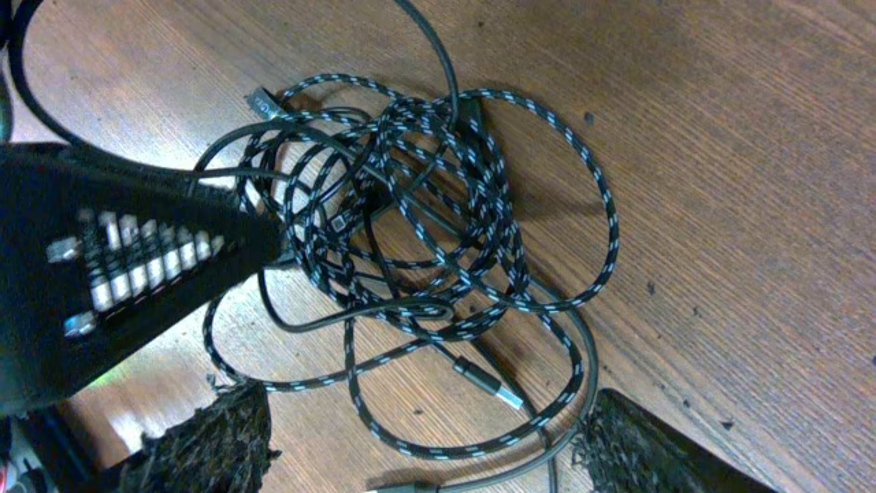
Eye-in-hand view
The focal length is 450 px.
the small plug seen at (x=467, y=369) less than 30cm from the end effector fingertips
yes
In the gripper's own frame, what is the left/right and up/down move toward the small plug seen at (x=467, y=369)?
1.6cm to the right, 7.6cm down
